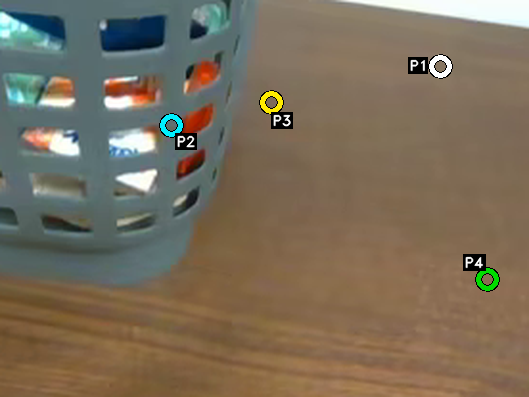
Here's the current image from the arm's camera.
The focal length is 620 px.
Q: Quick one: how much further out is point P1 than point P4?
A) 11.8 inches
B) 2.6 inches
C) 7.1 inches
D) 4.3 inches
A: C)
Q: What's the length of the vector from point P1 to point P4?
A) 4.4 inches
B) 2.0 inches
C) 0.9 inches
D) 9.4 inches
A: D)
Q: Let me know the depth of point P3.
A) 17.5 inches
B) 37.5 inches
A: A)
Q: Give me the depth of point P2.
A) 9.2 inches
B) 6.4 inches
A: A)
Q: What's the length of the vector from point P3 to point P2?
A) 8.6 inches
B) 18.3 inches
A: A)
